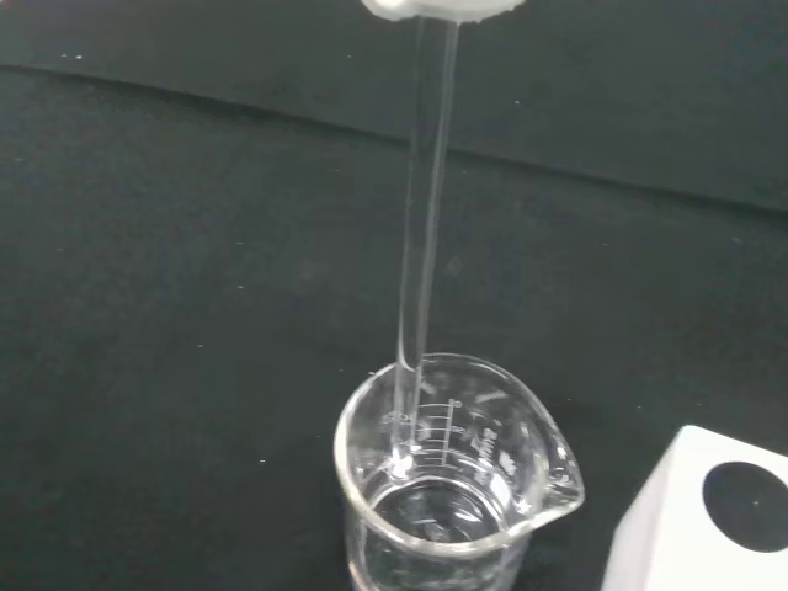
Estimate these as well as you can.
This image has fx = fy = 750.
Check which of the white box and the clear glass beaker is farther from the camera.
clear glass beaker
